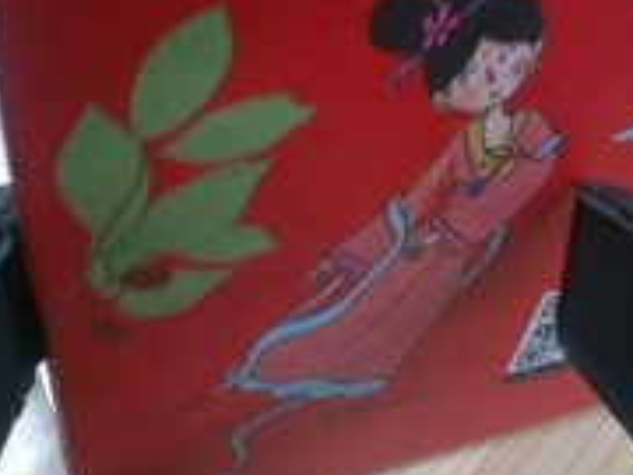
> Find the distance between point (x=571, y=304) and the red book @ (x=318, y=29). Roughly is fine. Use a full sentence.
Measured point to point, point (x=571, y=304) and the red book @ (x=318, y=29) are 2 inches apart.
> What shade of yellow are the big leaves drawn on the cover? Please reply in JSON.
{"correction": "The leaves are not yellow", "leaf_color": "green"}
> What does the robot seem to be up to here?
It seems to be reaching for or handling an illustrated red book.
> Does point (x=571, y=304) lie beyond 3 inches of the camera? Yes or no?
Yes
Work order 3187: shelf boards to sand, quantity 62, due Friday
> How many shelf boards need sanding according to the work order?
The work order calls for 62 shelf boards to be sanded.
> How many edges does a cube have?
Twelve edges
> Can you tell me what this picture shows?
It shows a red cover illustrated with a woman in a long flowing robe and a leafy sprig, seen between two dark gripper jaws above a pale wooden surface.
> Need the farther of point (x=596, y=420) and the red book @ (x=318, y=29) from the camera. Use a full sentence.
Given point (x=596, y=420) and the red book @ (x=318, y=29), the farther one from the lens is point (x=596, y=420).
